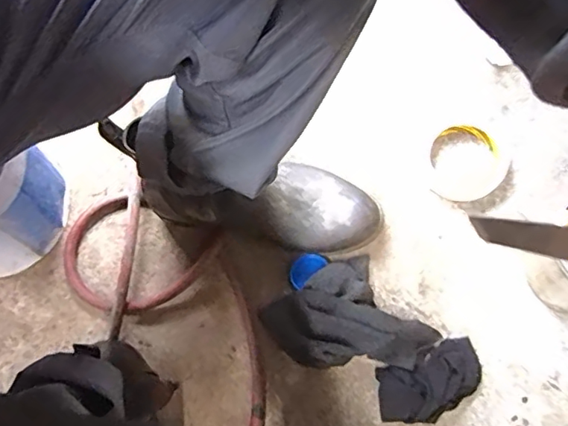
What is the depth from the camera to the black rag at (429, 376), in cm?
56.3
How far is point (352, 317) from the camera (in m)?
0.56
